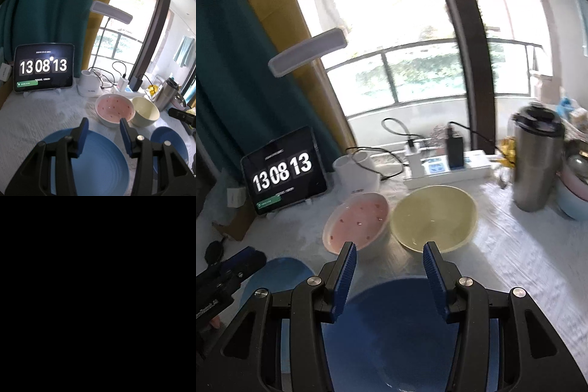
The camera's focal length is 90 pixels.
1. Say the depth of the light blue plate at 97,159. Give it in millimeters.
176
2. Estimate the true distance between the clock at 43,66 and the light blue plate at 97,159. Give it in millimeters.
340
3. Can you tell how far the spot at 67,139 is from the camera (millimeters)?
74
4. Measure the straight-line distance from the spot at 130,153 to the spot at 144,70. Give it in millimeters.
600
